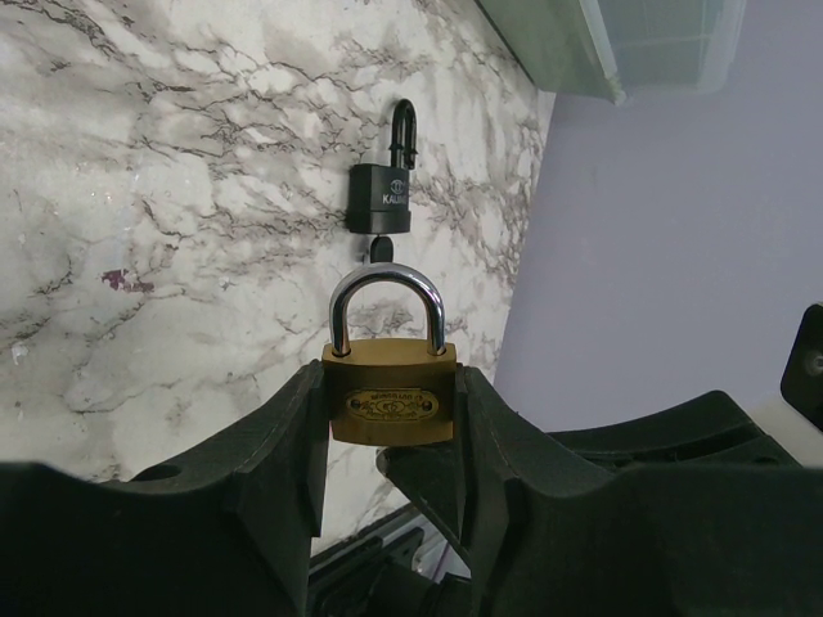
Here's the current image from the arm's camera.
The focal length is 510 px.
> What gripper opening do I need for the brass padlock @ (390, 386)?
Approximately 36 millimeters.
